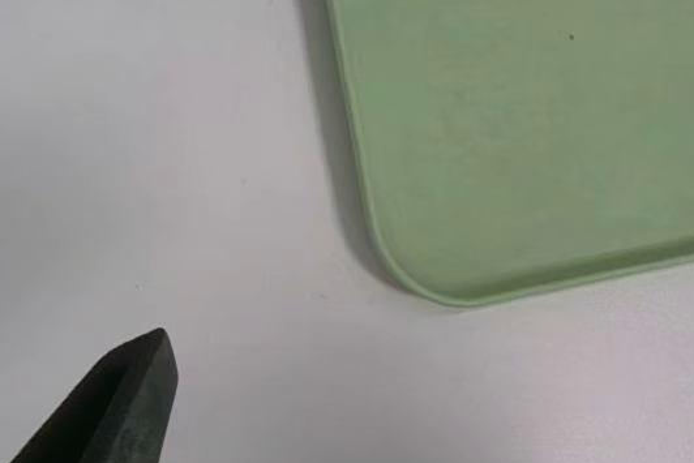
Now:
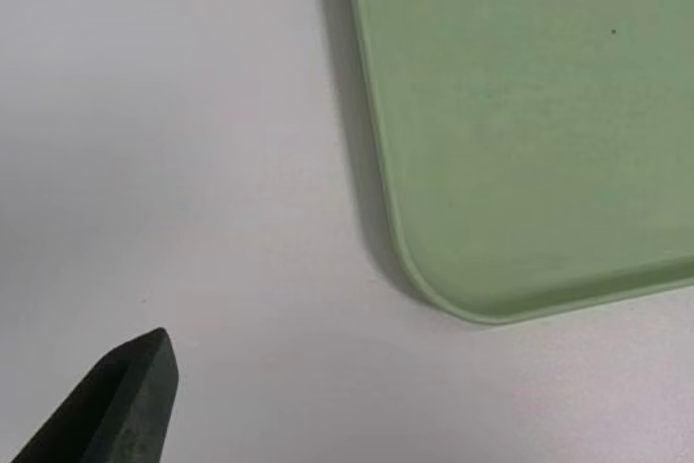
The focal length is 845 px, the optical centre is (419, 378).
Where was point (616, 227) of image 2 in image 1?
[577, 218]
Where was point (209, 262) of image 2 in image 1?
[194, 250]
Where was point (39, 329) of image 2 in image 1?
[32, 313]
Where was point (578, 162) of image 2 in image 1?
[540, 156]
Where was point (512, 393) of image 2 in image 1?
[482, 374]
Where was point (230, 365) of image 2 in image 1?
[214, 348]
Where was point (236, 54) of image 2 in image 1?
[219, 54]
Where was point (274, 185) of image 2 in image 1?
[255, 178]
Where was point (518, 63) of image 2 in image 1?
[482, 64]
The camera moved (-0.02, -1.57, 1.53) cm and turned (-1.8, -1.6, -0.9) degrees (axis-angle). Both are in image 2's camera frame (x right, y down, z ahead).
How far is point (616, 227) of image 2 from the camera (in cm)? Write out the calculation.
Same point in image 1: (577, 218)
Lens distortion: small
With the camera's turn undone = (577, 218) rotated by (1.8, 1.6, 0.9) degrees = (605, 192)
Disparity in y = 192 - 227 = -35 px
Pixels from centre = 192 - 378 = -186 px
Depth = (focal length · move down - pixels from centre · move ahead) / disparity = (845 · (-1.57) - (-186) · 1.53) / (-35) = (-1326.65 - (-284.58)) / (-35) = -1042.07 / (-35) = 29.8 cm
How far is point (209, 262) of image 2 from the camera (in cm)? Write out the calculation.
Same point in image 1: (194, 250)
Lens distortion: small
With the camera's turn undone = (194, 250) rotated by (1.8, 1.6, 0.9) degrees = (220, 220)
Disparity in y = 220 - 262 = -42 px
Pixels from centre = 220 - 378 = -158 px
Depth = (focal length · move down - pixels from centre · move ahead) / disparity = (845 · (-1.57) - (-158) · 1.53) / (-42) = (-1326.65 - (-241.74)) / (-42) = -1084.91 / (-42) = 25.8 cm
